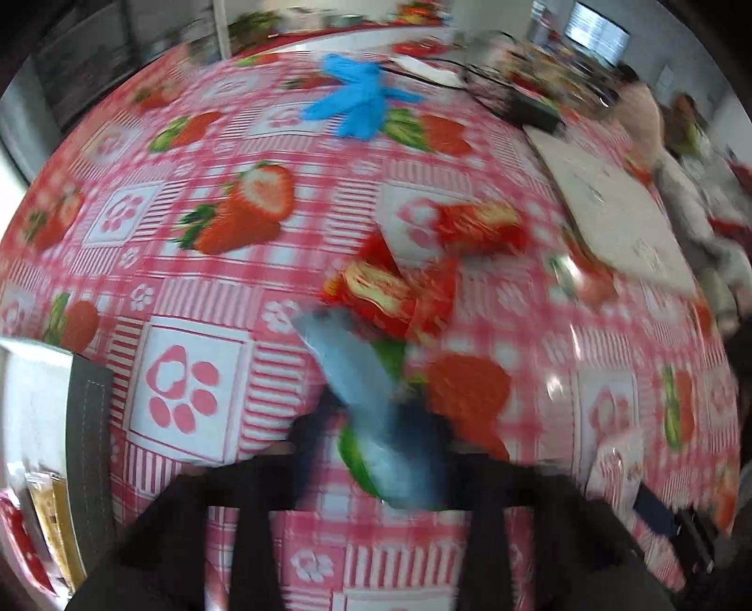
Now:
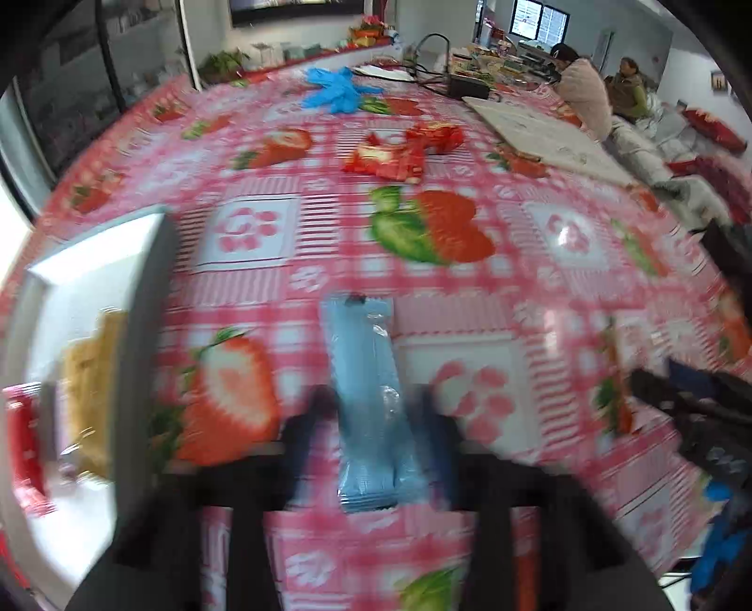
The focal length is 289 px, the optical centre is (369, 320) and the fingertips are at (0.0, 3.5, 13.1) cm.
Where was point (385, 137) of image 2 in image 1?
[408, 206]
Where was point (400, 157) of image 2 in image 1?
[413, 309]
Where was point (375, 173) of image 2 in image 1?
[371, 320]
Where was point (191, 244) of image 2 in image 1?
[123, 385]
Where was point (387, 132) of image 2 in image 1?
[412, 193]
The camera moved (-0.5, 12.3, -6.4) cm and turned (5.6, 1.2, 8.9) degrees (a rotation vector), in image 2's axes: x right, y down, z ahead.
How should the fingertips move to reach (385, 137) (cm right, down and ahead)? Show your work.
In image 1: (408, 206)
Lens distortion: too large to triangulate
Depth by eye: about 24.6 cm
Right of the camera: about 1.6 cm
Down from the camera: about -18.3 cm
Offset = (right, down, depth) - fingertips = (1.6, -18.3, 24.6) - (0.0, 3.5, 13.1) = (1.6, -21.8, 11.5) cm
Would the fingertips close on that exact spot? no
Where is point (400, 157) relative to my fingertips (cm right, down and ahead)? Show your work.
In image 1: (413, 309)
Lens distortion: too large to triangulate
Depth by eye: about 18.9 cm
Right of the camera: about 2.3 cm
Down from the camera: about -12.1 cm
Offset = (right, down, depth) - fingertips = (2.3, -12.1, 18.9) - (0.0, 3.5, 13.1) = (2.3, -15.6, 5.8) cm
Would the fingertips close on that exact spot? no
